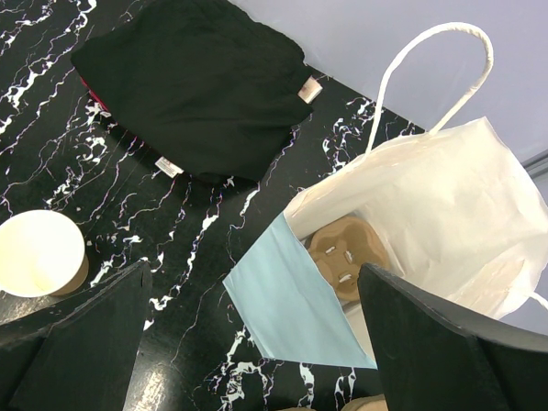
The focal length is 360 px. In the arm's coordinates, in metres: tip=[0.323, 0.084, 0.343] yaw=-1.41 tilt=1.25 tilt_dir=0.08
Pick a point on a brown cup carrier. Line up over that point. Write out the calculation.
Brown cup carrier: at (347, 243)
Spot straight below the gripper: (198, 333)
Gap right in the image: about 0.207 m
Gap up in the image: about 0.127 m
Image right, in the arm's axes = (cos(yaw), sin(yaw)) = (cos(-1.41), sin(-1.41)) = (0.160, -0.987)
Image up, in the arm's axes = (-sin(yaw), cos(yaw)) = (0.987, 0.160)
Move = gap right * image right + gap up * image up = 0.207 * (0.160, -0.987) + 0.127 * (0.987, 0.160) = (0.158, -0.184) m
New position = tip + move = (0.323, 0.084) + (0.158, -0.184) = (0.481, -0.100) m
Length of the move = sqrt(0.158^2 + (-0.184)^2) = 0.243 m
Lined up already (within 0.02 m)? 0.243 >= 0.02, so no
